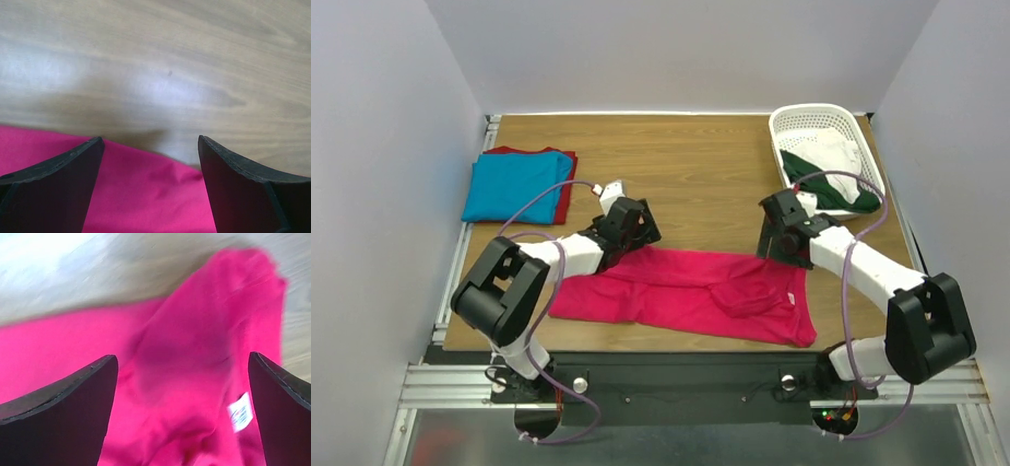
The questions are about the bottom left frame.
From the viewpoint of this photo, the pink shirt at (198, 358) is 7 inches away.
